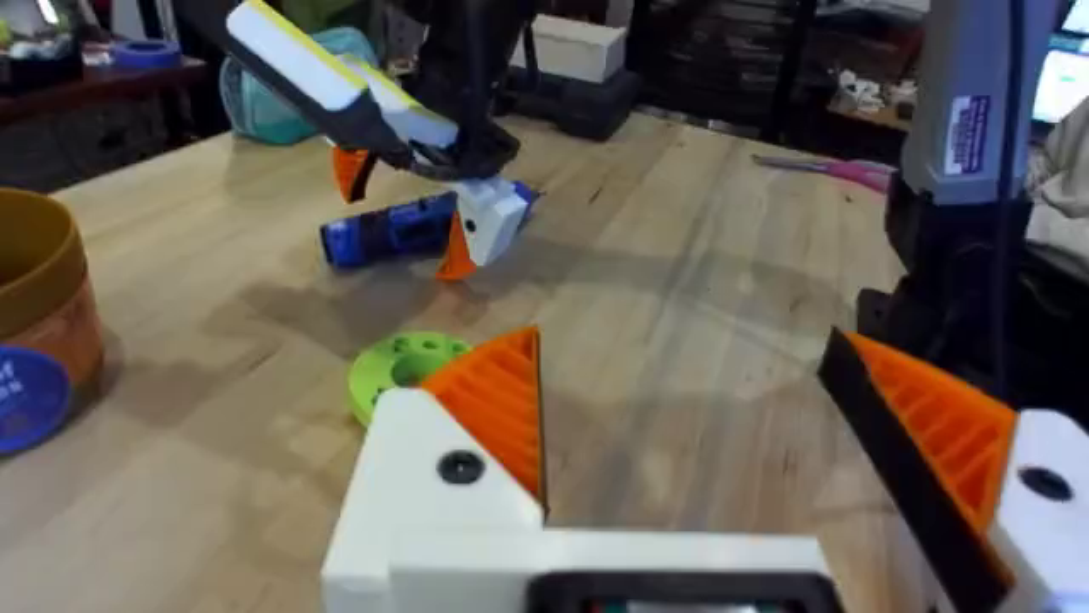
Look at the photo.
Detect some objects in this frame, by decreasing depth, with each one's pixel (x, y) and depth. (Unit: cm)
purple tape roll: [155, 53], 116.4 cm
pink scissors: [877, 176], 82.3 cm
white box: [575, 50], 81.8 cm
teal plastic container: [254, 111], 66.6 cm
green plastic ring: [404, 360], 39.7 cm
orange plastic jar: [46, 295], 31.2 cm

